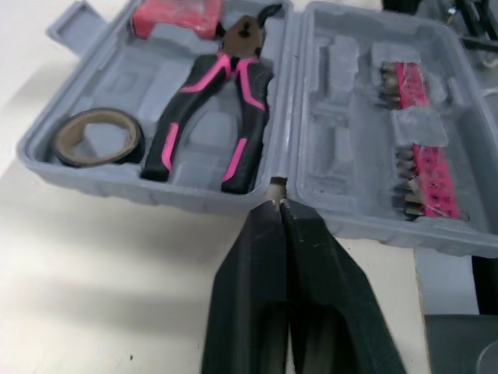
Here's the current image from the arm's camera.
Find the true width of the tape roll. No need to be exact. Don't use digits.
Forty-four millimetres
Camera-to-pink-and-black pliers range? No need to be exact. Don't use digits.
Two hundred four millimetres
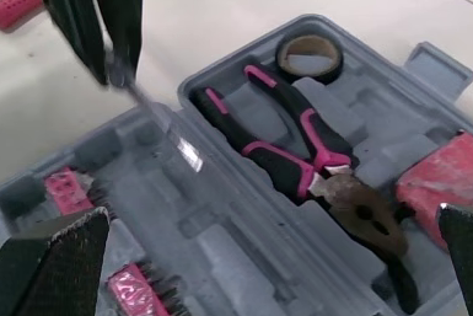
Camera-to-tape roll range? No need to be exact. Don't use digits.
Three hundred twenty-eight millimetres
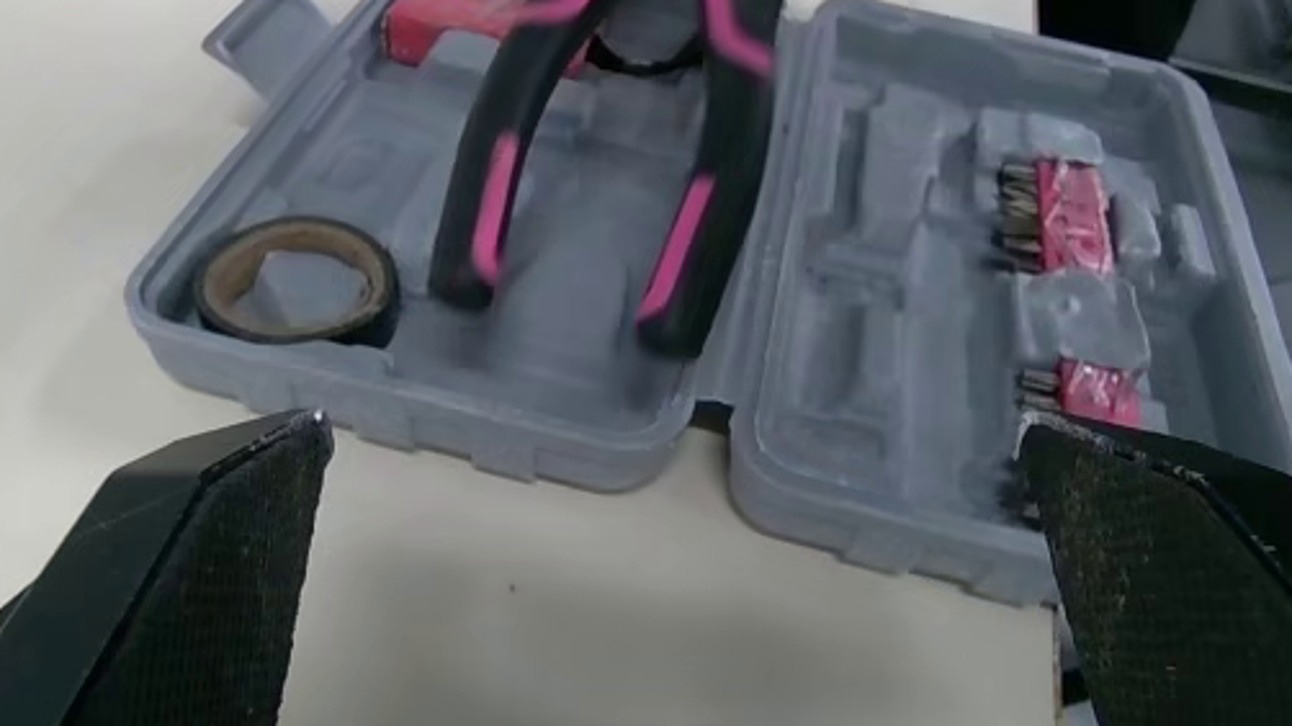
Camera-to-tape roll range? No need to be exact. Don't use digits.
Two hundred twenty-four millimetres
